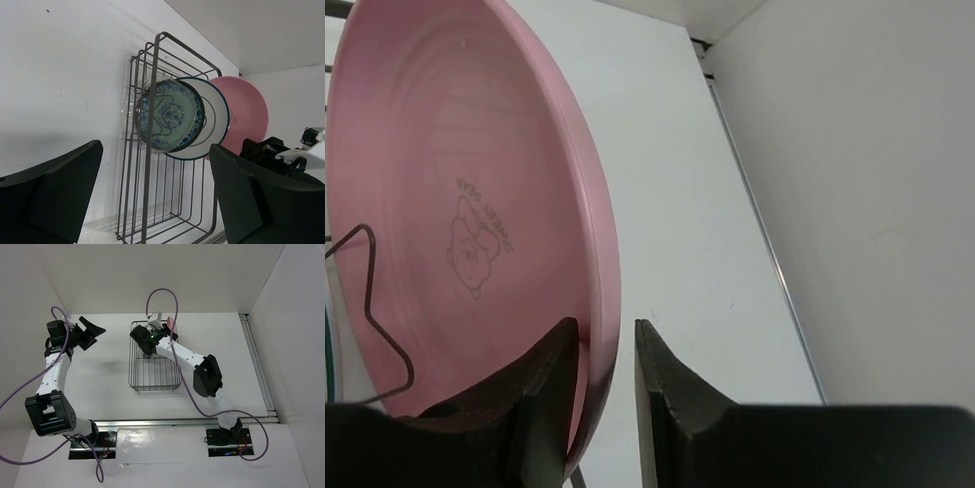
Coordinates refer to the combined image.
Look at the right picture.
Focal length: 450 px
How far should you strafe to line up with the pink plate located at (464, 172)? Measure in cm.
Left 5.8 cm

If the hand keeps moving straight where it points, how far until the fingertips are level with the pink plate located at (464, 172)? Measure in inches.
Approximately 2.5 in

